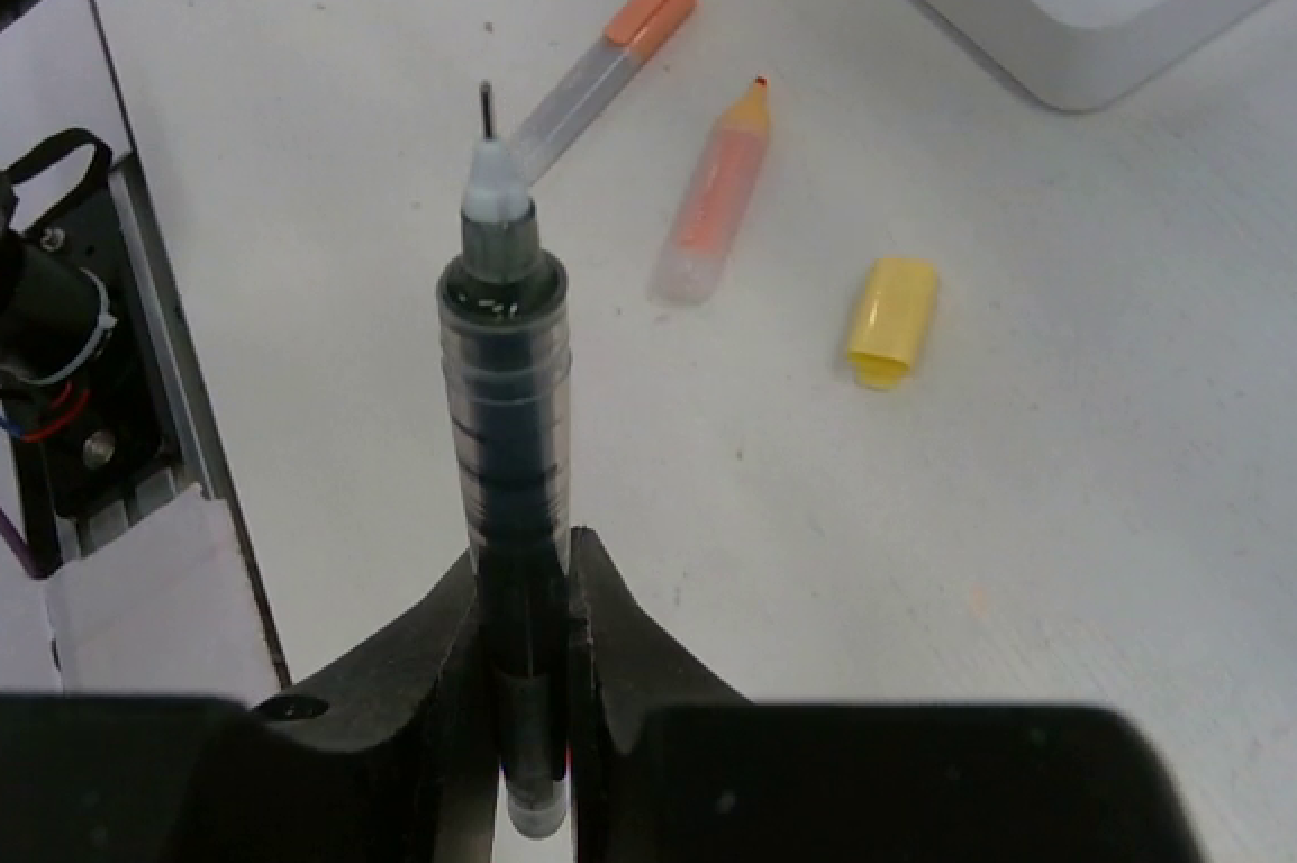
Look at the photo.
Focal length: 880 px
1. Is the orange marker located at column 713, row 196 farther from the camera than the dark pen, or is it the other way around?
the orange marker
2. Is the white tray farther from the camera than the orange-capped marker located at column 590, row 61, or is it the other way around?
the orange-capped marker
3. Tell me the actual length of the yellow cap.
roughly 4.8 cm
4. How wide does the yellow cap measure?
roughly 2.5 cm
5. Wider than 6 cm? I mean the orange marker located at column 713, row 196. Yes or no?
no
